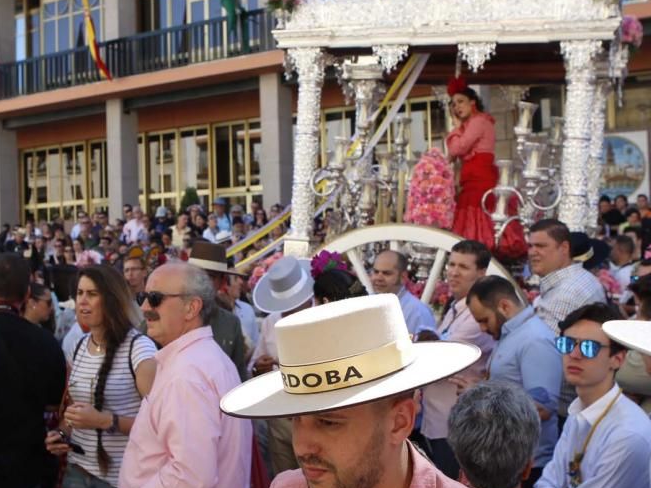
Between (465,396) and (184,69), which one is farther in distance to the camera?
(184,69)

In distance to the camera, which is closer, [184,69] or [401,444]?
[401,444]

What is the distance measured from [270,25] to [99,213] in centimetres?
594

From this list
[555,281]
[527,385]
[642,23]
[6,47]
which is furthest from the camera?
[6,47]

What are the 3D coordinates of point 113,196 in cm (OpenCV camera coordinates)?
(-545, -122, 2160)

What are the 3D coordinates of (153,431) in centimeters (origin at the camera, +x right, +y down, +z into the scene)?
(-66, 72, 324)

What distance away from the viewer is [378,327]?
1.91 meters

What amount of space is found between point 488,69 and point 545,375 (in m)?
7.29

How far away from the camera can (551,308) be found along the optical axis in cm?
549

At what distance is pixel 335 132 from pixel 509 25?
12.8m

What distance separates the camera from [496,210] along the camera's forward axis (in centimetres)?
881

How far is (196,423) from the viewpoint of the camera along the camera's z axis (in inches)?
123

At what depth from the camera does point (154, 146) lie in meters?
24.1

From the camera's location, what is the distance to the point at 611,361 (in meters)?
3.29

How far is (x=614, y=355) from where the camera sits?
3316mm

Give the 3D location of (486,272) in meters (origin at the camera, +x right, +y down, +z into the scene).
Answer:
(1.16, 0.21, 6.23)

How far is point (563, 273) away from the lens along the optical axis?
18.4ft

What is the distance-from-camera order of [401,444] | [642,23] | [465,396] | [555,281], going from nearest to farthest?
1. [401,444]
2. [465,396]
3. [555,281]
4. [642,23]

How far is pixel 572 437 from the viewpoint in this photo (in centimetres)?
328

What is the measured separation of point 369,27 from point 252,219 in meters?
8.98

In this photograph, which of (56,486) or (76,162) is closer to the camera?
(56,486)

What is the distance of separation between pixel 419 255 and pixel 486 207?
902 mm

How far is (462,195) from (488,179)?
1.02 feet
